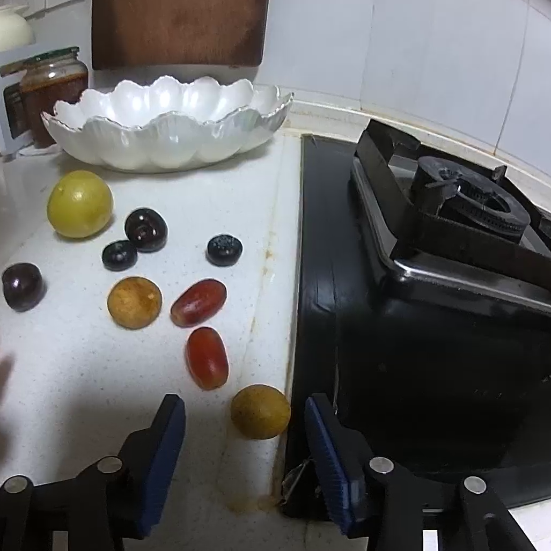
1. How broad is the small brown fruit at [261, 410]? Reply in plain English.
About 2.3 cm across.
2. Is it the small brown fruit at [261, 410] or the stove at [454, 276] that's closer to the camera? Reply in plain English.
The small brown fruit is in front.
